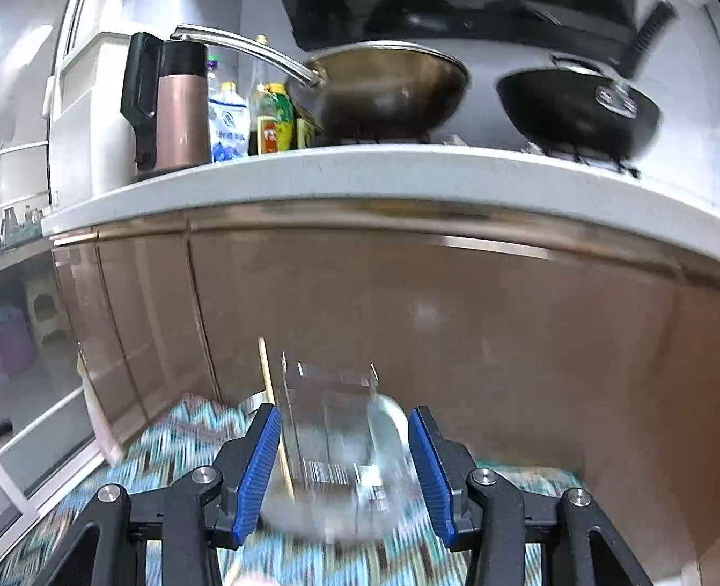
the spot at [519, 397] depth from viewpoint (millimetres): 309
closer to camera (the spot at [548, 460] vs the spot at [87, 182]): spot at [548, 460]
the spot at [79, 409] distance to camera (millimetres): 765
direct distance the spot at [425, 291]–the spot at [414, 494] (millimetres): 218
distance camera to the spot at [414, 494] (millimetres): 308
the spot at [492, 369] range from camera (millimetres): 308
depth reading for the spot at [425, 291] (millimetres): 303
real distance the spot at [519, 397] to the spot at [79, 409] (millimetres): 1236
